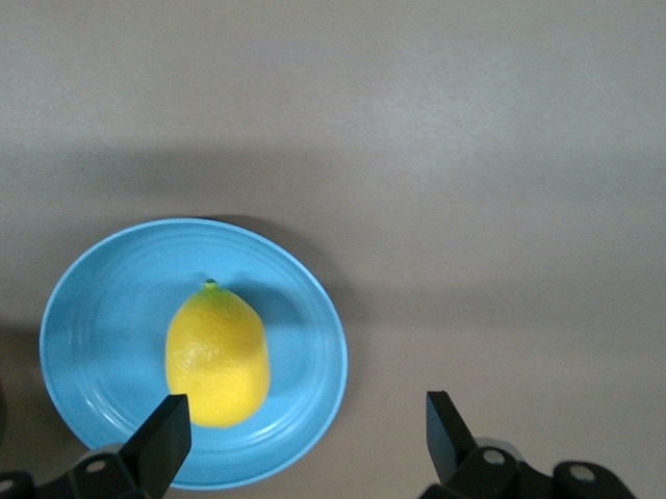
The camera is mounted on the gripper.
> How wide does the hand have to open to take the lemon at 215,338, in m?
0.057 m
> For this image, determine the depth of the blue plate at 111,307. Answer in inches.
10.1 in
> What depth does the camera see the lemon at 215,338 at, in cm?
22.1 cm
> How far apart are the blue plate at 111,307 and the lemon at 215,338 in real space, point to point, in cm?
8.7 cm
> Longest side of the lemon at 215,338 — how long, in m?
0.082 m
